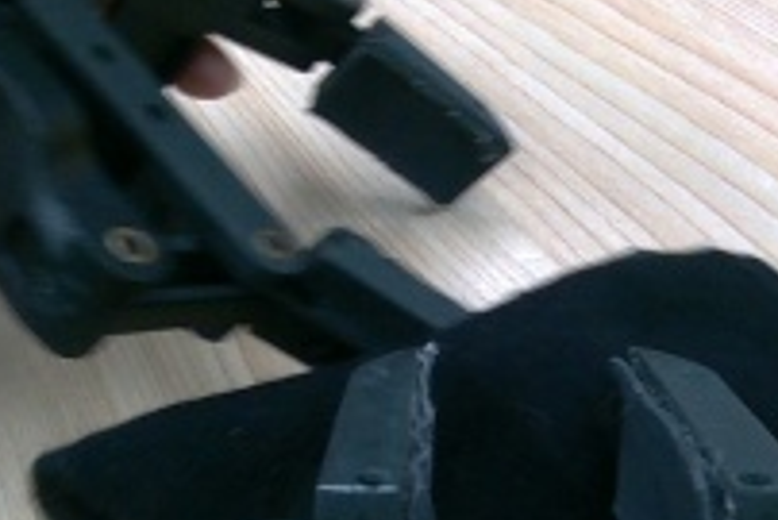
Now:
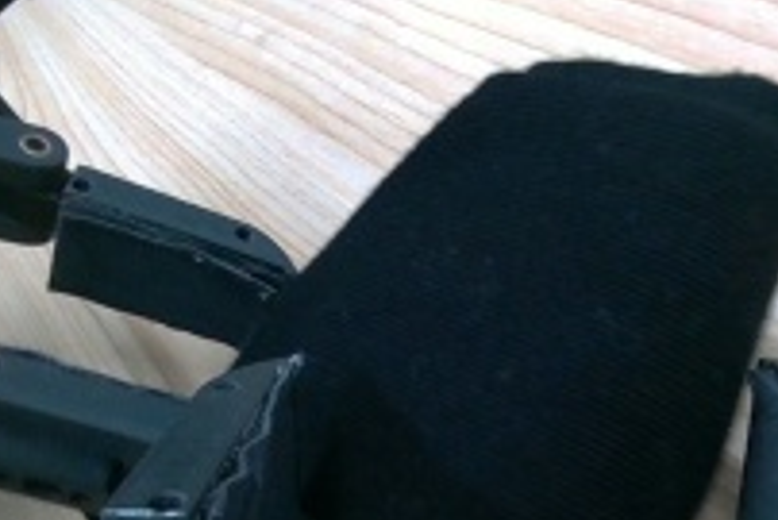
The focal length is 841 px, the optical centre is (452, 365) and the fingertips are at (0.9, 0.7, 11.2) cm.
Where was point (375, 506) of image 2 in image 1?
[492, 495]
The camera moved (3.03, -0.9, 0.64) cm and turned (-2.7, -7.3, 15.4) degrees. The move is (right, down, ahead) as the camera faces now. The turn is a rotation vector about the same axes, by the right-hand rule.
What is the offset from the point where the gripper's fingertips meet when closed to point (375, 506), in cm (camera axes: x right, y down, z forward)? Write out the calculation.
In image 1: (492, 495)
Lens distortion: small
Without the rotation = (492, 495) rotated by (2.7, 7.3, -15.4) degrees = (627, 427)
Disparity in x = 627 - 375 = 252 px
Pixels from centre = 627 - 452 = 175 px
Depth = (focal length * move right - pixels from centre * move ahead) / disparity = (841 * 3.03 - 175 * 0.64) / 252 = (2548.23 - 112) / 252 = 2436.23 / 252 = 9.7 cm
Right of the camera = (x - centre x) * depth / focal length = (375 - 452) * 9.7 / 841 = -0.9 cm
Down from the camera = (y - centre y) * depth / focal length = (506 - 365) * 9.7 / 841 = 1.6 cm
From the fingertips = (right, down, depth) - fingertips = (-0.9, 1.6, 9.7) - (0.9, 0.7, 11.2) = (-1.8, 0.9, -1.5) cm
If I closed now, would that point be between the fingertips? yes
